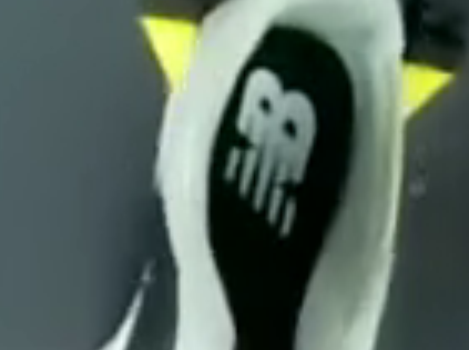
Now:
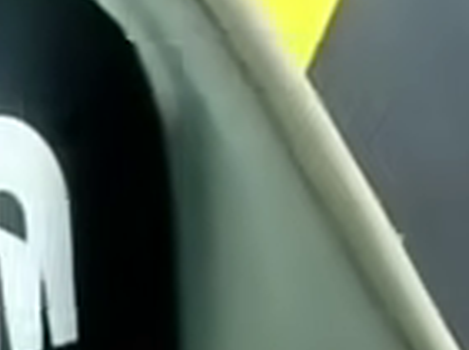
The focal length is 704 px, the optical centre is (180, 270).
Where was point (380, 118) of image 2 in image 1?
[430, 133]
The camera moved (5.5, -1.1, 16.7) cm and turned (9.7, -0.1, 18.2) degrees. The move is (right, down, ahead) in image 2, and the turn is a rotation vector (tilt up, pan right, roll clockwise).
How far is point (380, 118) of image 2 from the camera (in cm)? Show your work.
In image 1: (430, 133)
Lens distortion: too large to triangulate
Depth ≈ 14.1 cm
